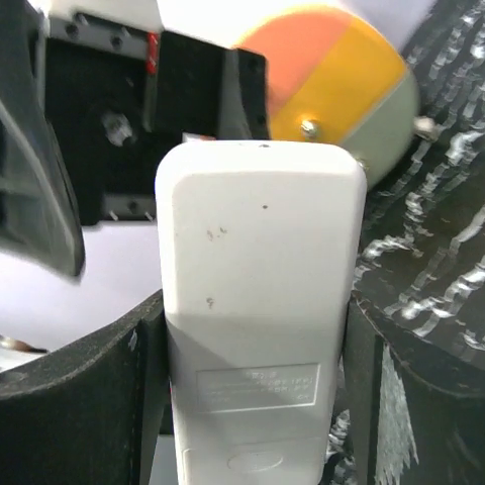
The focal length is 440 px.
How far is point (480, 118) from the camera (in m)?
0.472
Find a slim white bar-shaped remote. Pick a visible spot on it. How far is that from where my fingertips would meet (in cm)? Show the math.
Where the fingertips would meet: at (258, 299), depth ≈ 14.9 cm
Slim white bar-shaped remote: at (261, 199), depth ≈ 10.6 cm
Forward = object depth − fingertip depth = 10.6 − 14.9 = -4.3 cm
Right of the fingertips ≈ 0.3 cm
Down from the fingertips ≈ -2.9 cm
Total distance = √(forward² + right² + down²) = √((-4.3)² + 0.3² + (-2.9)²) = 5.2 cm
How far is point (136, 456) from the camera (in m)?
0.100
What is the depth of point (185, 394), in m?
0.126
